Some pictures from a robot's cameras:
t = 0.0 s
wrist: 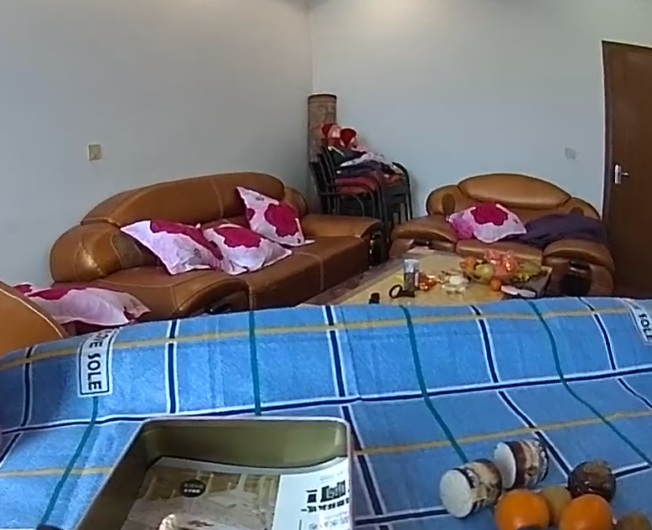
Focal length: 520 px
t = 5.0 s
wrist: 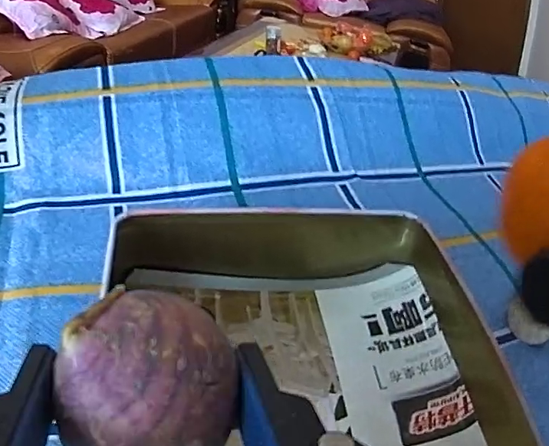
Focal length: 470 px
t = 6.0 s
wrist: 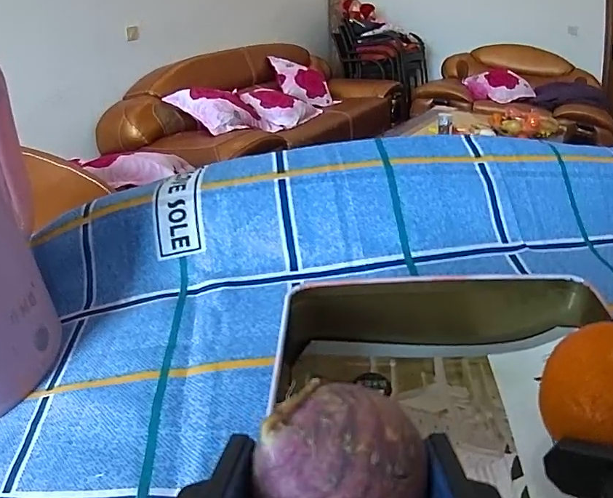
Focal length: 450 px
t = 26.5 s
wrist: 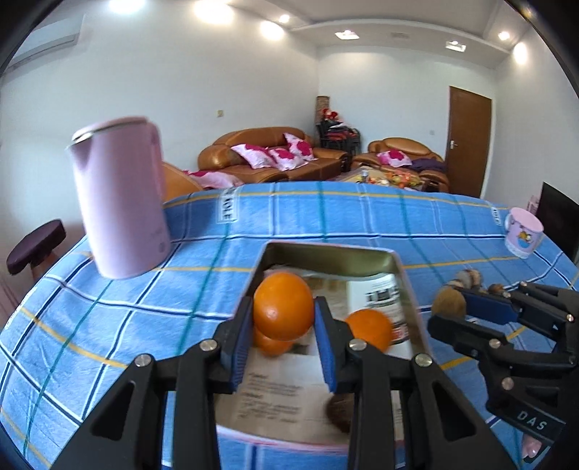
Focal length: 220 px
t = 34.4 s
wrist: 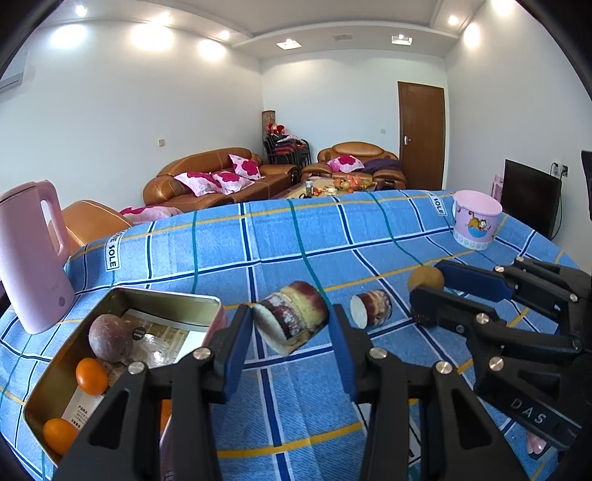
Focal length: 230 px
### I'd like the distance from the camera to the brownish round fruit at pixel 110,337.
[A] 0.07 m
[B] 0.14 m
[B]

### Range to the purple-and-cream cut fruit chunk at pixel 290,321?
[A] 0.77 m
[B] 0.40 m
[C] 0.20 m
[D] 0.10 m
[D]

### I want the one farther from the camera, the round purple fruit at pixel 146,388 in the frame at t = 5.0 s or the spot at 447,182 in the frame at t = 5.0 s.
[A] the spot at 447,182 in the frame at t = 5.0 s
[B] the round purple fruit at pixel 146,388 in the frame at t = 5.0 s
[A]

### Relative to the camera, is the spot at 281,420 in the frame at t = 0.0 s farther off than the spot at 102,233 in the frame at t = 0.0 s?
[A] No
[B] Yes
[A]

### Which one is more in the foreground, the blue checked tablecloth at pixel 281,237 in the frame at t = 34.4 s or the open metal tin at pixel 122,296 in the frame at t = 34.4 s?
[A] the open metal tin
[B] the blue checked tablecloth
[A]

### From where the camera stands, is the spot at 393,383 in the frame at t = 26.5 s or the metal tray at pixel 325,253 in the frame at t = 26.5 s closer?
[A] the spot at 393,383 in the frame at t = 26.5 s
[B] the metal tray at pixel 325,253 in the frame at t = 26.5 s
[A]

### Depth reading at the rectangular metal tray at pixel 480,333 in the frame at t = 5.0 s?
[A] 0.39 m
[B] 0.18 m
[B]

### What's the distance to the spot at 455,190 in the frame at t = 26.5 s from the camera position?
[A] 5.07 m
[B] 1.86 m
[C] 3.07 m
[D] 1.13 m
[C]

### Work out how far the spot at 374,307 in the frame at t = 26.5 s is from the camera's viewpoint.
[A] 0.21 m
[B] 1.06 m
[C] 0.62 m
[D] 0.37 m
[A]

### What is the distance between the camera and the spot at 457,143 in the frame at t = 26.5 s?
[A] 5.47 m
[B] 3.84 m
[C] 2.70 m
[C]

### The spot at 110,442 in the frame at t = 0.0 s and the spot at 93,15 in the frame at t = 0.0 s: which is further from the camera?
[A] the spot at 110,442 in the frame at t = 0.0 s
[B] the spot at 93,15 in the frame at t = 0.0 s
[B]

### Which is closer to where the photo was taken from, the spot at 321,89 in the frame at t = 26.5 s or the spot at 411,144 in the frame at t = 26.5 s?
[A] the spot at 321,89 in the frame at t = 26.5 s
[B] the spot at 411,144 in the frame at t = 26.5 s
[B]

